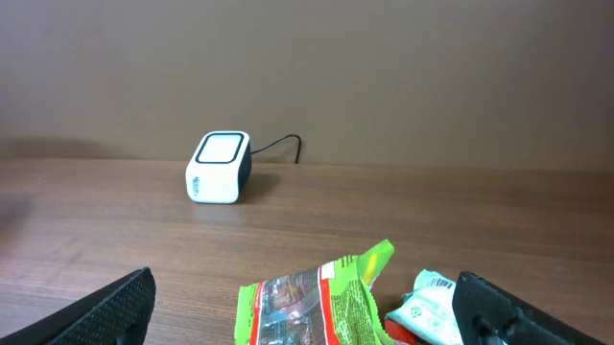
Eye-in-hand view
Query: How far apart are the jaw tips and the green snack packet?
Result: 0.242 metres
